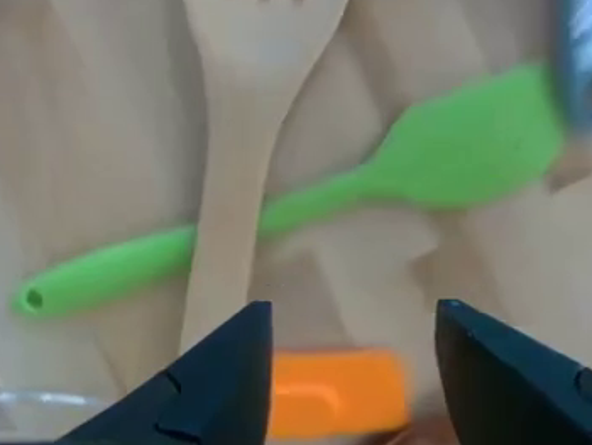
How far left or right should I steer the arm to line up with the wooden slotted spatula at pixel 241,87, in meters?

Approximately 0.036 meters left.

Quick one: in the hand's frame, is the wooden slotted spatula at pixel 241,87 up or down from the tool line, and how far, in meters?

You'd move 0.036 meters up.

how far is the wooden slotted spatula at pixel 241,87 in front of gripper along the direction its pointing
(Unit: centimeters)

Looks like 10.0 centimeters.

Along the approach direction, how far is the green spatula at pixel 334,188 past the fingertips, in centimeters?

8.8 centimeters or so.

